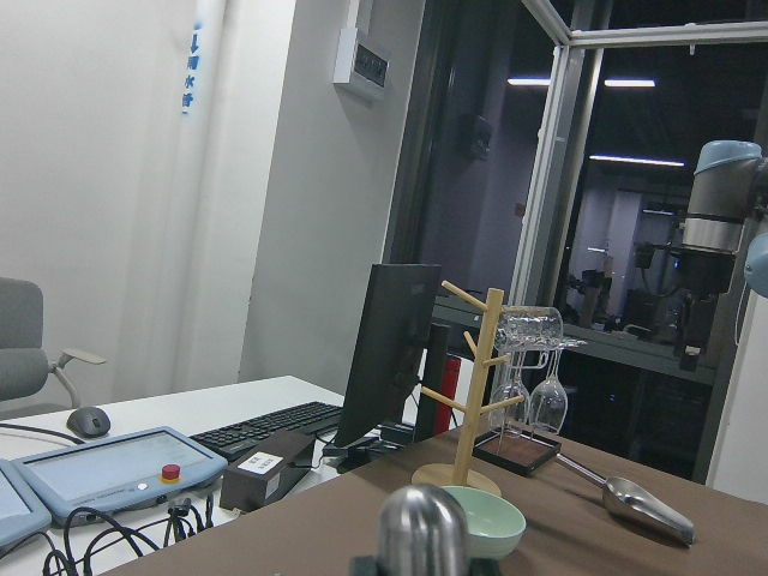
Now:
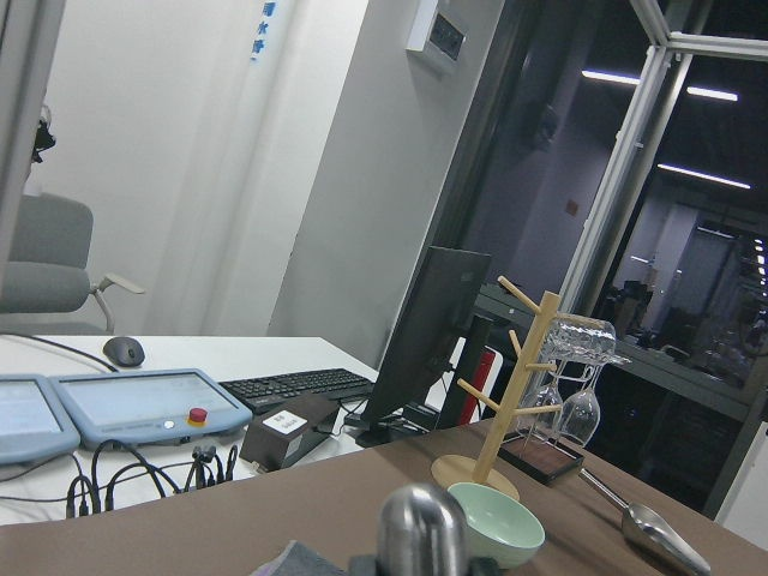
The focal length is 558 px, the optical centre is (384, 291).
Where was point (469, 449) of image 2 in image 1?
[447, 455]
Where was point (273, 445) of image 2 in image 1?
[251, 488]
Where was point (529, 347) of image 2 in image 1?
[483, 344]
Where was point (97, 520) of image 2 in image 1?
out of view
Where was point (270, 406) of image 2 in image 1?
[245, 450]
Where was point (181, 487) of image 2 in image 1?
[160, 545]
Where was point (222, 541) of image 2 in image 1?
out of view
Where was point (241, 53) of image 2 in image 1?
[172, 109]
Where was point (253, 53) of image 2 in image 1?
[184, 107]
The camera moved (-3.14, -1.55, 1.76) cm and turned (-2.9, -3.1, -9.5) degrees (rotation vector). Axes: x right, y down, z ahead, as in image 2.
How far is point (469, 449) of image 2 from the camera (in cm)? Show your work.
Same point in image 1: (447, 455)
Lens distortion: small
Without the rotation = (447, 455) rotated by (2.9, 3.1, 9.5) degrees = (451, 436)
Shift in x = 451 - 469 = -18 px
Pixels from centre = 451 - 384 = 67 px
Depth = (focal length * move right - pixels from centre * move ahead) / shift = (558 * (-3.14) - 67 * 1.76) / (-18) = (-1752.12 - 117.92) / (-18) = -1870.04 / (-18) = 103.9 cm
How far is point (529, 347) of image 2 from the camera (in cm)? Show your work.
Same point in image 1: (483, 344)
Lens distortion: small
Without the rotation = (483, 344) rotated by (2.9, 3.1, 9.5) degrees = (506, 334)
Shift in x = 506 - 529 = -23 px
Pixels from centre = 506 - 384 = 122 px
Depth = (focal length * move right - pixels from centre * move ahead) / shift = (558 * (-3.14) - 122 * 1.76) / (-23) = (-1752.12 - 214.72) / (-23) = -1966.84 / (-23) = 85.5 cm
